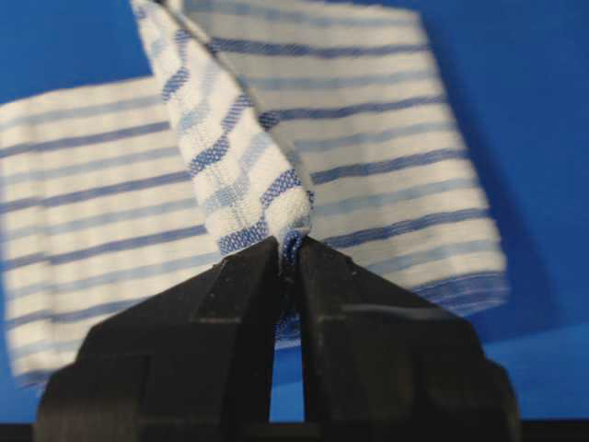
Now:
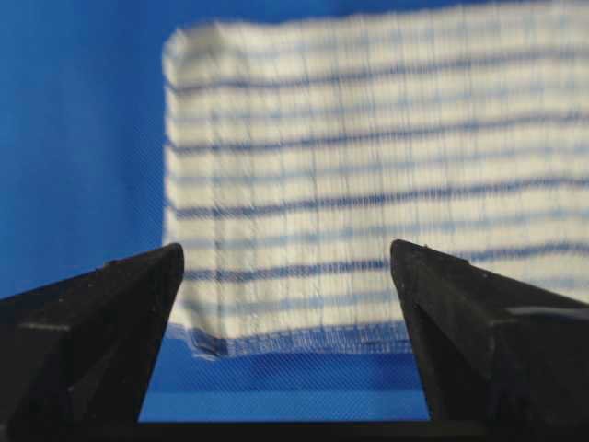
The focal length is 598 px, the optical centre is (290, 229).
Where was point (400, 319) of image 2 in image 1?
hidden
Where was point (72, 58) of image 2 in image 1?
out of view
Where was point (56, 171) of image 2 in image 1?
out of view
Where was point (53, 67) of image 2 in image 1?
out of view
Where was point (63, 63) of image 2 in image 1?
out of view
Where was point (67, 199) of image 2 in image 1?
out of view
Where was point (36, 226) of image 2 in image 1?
out of view
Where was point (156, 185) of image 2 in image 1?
out of view
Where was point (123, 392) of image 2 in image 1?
on the gripper
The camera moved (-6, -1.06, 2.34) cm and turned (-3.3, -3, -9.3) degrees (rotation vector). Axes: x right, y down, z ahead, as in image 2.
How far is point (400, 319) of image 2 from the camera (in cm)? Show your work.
Match in image 1: hidden, so can't triangulate
Depth ≈ 22.0 cm
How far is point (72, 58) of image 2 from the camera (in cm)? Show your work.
Match in image 1: out of view, so can't triangulate
Depth ≈ 27.2 cm
